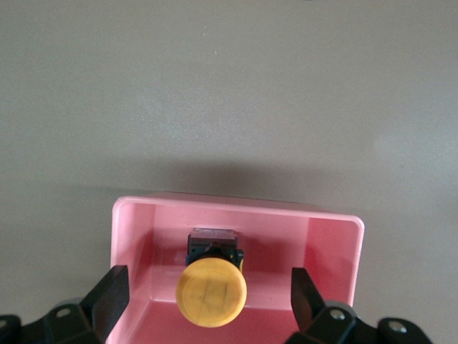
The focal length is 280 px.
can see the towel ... No
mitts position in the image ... Not visible
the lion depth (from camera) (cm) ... Lion not found
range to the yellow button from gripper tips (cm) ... 1.8
